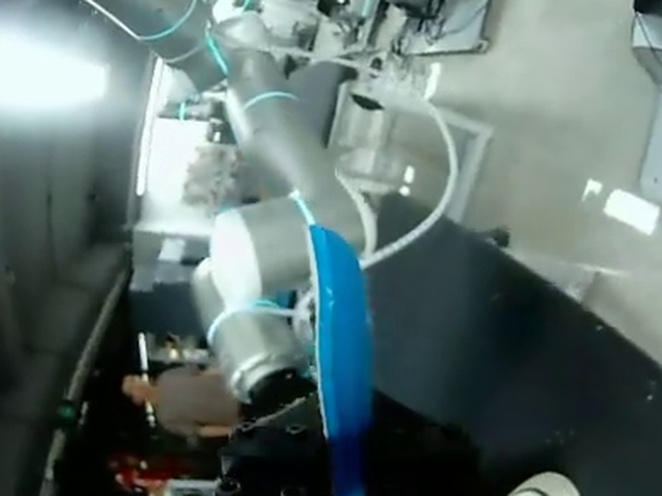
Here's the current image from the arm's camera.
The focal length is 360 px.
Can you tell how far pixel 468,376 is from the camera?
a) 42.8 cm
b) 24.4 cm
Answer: a
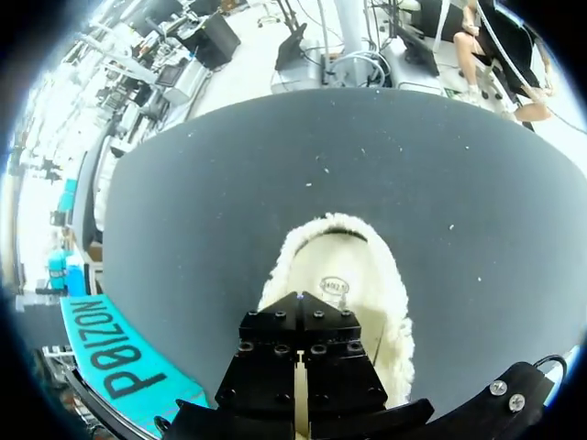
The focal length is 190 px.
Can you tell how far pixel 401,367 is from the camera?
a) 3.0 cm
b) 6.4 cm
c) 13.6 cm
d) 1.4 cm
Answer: b
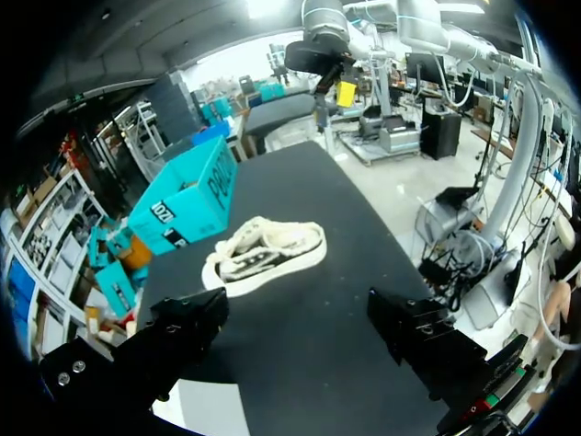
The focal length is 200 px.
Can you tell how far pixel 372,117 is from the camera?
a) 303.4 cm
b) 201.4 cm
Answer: b
